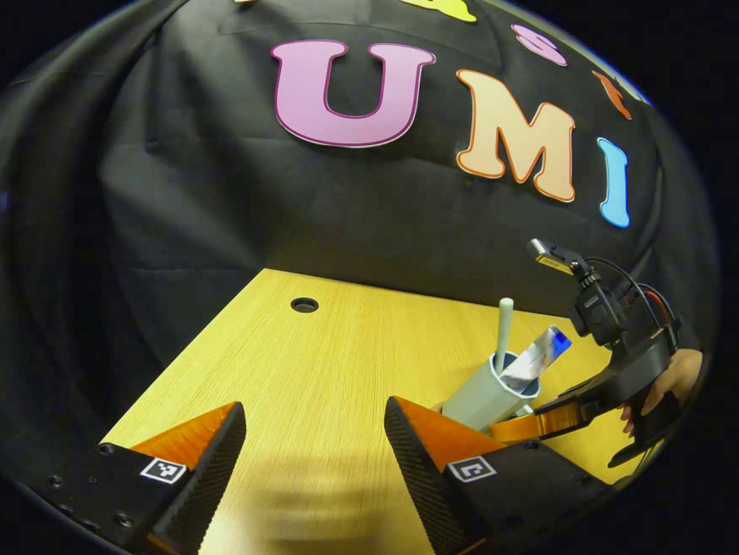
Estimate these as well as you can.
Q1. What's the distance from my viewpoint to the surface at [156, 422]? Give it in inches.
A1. 7.2 inches

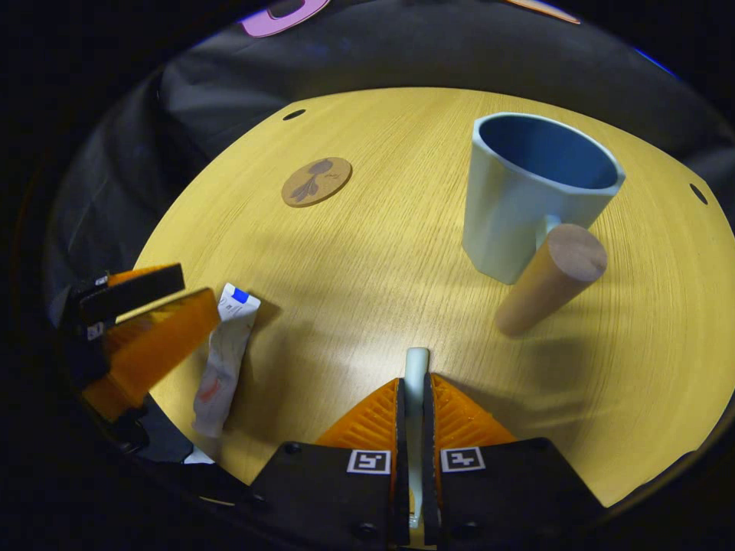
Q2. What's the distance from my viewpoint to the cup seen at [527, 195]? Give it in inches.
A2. 3.0 inches

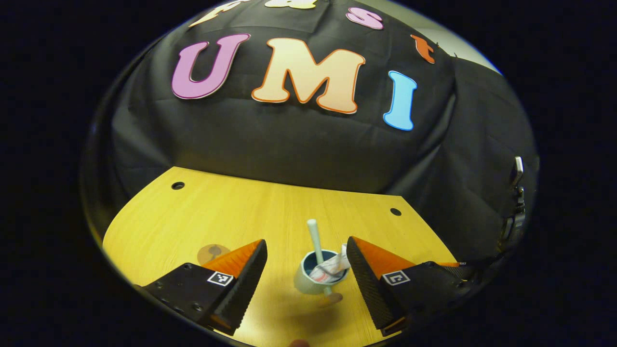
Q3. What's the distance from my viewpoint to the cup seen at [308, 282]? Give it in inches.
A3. 7.1 inches

